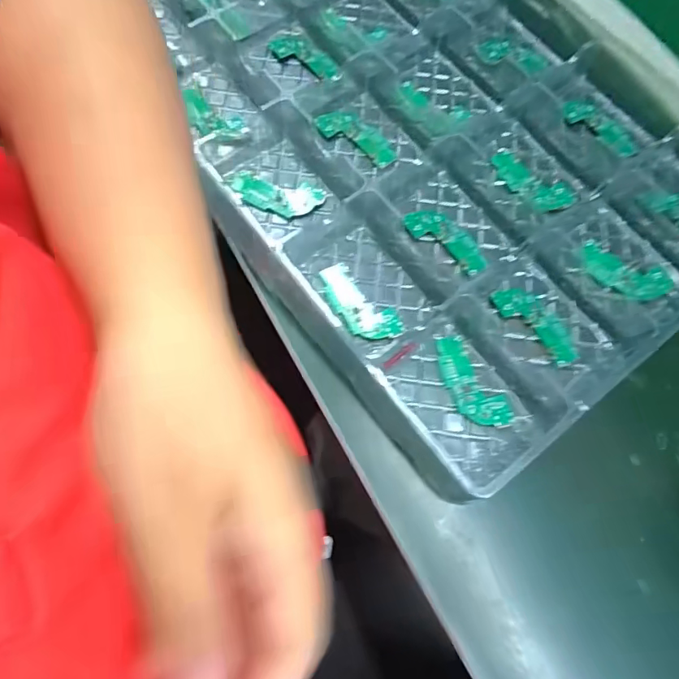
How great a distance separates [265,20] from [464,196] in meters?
0.22

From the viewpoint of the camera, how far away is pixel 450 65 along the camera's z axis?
15.26 inches

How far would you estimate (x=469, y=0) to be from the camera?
0.41 m

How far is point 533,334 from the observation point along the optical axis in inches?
12.50

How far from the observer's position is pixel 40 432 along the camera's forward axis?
16.1 cm

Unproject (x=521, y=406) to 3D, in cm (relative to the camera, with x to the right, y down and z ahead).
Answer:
(11.1, 4.1, 30.2)

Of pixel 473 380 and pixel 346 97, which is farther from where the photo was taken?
pixel 346 97

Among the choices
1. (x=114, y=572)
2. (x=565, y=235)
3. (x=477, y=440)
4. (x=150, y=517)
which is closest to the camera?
(x=150, y=517)

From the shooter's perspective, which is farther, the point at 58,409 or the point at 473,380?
the point at 473,380

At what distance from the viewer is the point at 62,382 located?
0.17 meters

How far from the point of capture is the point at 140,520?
12.8 centimetres

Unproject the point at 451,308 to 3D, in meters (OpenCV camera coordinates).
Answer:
(0.072, -0.020, 0.316)

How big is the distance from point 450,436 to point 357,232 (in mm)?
147

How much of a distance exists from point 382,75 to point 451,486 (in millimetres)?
306

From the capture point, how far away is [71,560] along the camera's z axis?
15.7 cm

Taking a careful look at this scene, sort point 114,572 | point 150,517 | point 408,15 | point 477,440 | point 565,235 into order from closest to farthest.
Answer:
1. point 150,517
2. point 114,572
3. point 477,440
4. point 565,235
5. point 408,15

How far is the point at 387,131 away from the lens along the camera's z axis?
1.195 ft

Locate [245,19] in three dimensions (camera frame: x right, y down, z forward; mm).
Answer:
(-75, -256, 387)

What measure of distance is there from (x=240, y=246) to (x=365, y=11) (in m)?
0.24

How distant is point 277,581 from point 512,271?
0.26 metres

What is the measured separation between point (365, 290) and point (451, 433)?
106 mm

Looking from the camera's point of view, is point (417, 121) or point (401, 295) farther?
point (417, 121)

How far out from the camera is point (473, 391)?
0.994ft
